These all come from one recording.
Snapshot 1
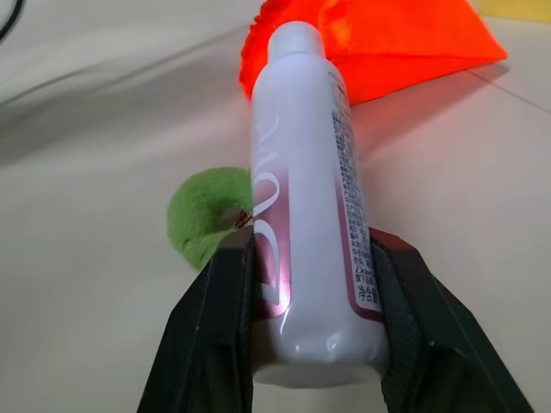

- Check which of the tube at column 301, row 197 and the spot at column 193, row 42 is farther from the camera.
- The spot at column 193, row 42
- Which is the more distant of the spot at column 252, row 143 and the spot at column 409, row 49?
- The spot at column 409, row 49
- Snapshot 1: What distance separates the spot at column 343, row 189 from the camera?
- Approx. 85 mm
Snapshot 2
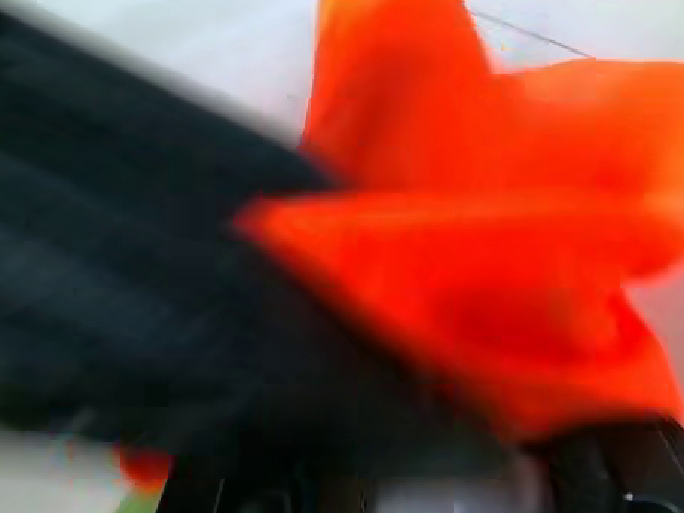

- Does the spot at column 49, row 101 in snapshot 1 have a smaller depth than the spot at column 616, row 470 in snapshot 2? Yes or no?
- No
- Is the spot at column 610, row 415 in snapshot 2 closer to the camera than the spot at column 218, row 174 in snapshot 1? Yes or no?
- Yes
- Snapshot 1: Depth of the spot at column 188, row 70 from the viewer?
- Approx. 264 mm
